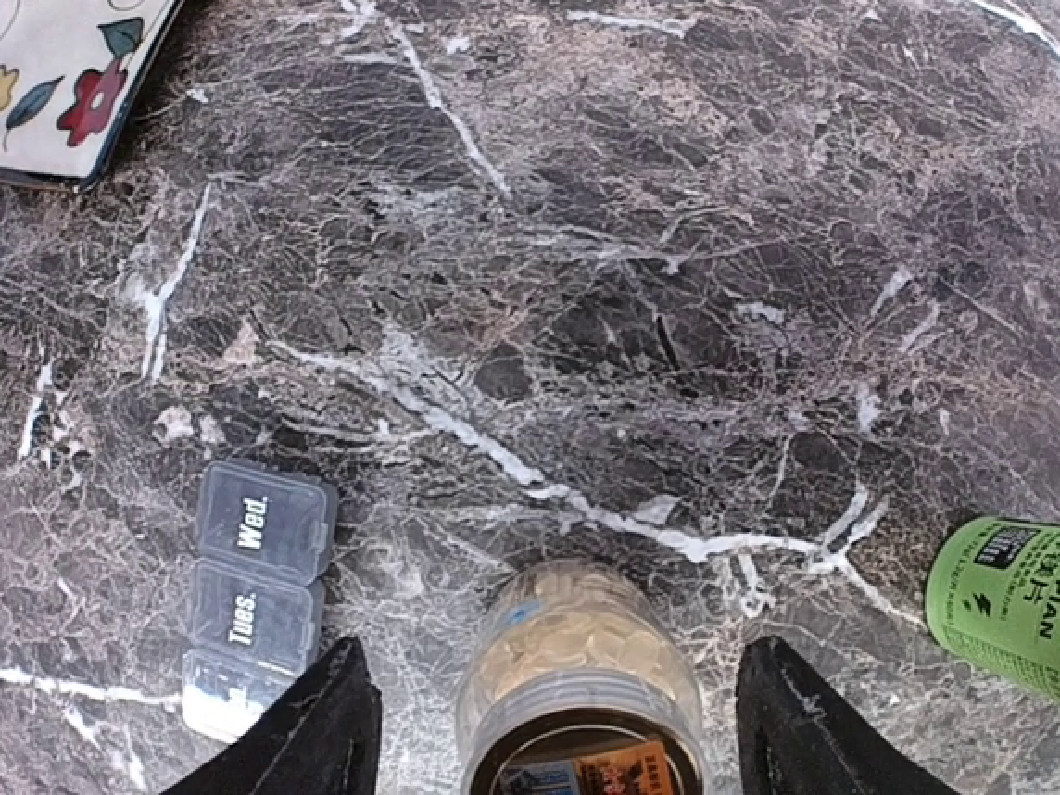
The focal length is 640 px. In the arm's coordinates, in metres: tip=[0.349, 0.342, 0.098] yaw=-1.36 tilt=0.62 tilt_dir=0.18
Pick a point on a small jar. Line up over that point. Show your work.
Small jar: pixel (577, 673)
Going straight down, the gripper lands at: (559, 674)
Gap right in the image ≈ 0.003 m
Gap up in the image ≈ -0.001 m
Image right, in the arm's axes = (cos(yaw), sin(yaw)) = (cos(-1.36), sin(-1.36)) = (0.209, -0.978)
Image up, in the arm's axes = (-sin(yaw), cos(yaw)) = (0.978, 0.209)
Move = gap right * image right + gap up * image up = 0.003 * (0.209, -0.978) + (-0.001) * (0.978, 0.209) = (0.000, -0.003) m
Goal = tip + move = (0.349, 0.342) + (0.000, -0.003) = (0.349, 0.339) m
Length of the move = sqrt(0.000^2 + (-0.003)^2) = 0.003 m
Lined up before the move (within 0.02 m)? 0.003 < 0.02, so yes
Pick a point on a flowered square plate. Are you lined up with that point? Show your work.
Flowered square plate: pixel (75, 34)
Going straight down, the gripper lands at: (559, 674)
Gap right in the image ≈ -0.209 m
Gap up in the image ≈ 0.205 m
Image right, in the arm's axes = (cos(yaw), sin(yaw)) = (cos(-1.36), sin(-1.36)) = (0.209, -0.978)
Image up, in the arm's axes = (-sin(yaw), cos(yaw)) = (0.978, 0.209)
Move = gap right * image right + gap up * image up = -0.209 * (0.209, -0.978) + 0.205 * (0.978, 0.209) = (0.157, 0.247) m
Goal = tip + move = (0.349, 0.342) + (0.157, 0.247) = (0.506, 0.589) m
Length of the move = sqrt(0.157^2 + 0.247^2) = 0.293 m
Lined up (within 0.02 m)? 0.293 >= 0.02, so no
